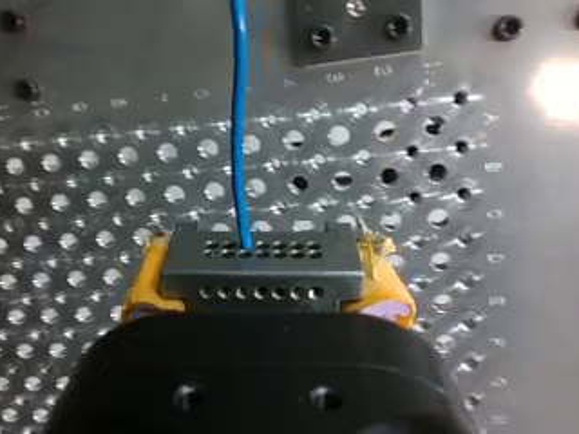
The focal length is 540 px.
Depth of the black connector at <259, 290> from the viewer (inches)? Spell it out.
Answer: Five inches
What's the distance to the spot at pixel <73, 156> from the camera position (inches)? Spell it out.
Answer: Ten inches
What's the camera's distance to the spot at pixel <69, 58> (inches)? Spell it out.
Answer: Ten inches
